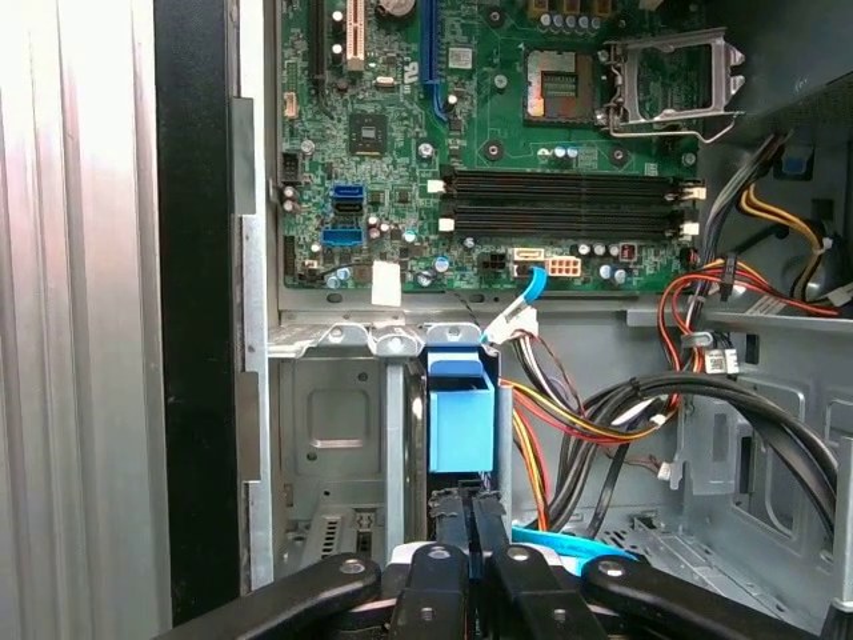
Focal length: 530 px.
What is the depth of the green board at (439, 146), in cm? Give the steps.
True size: about 24.3 cm
Endpoints: (283, 146), (695, 146)
Size in pixels = 695 - 283 = 412 px
Depth = focal length * true size / size in pixels = 530 * 24.3 / 412 = 31.3 cm
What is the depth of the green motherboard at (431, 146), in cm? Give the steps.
True size: about 24.4 cm
Endpoints: (283, 146), (696, 146)
Size in pixels = 696 - 283 = 413 px
Depth = focal length * true size / size in pixels = 530 * 24.4 / 413 = 31.3 cm
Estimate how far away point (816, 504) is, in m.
0.21
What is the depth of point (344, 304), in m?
0.31
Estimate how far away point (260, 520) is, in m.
0.15
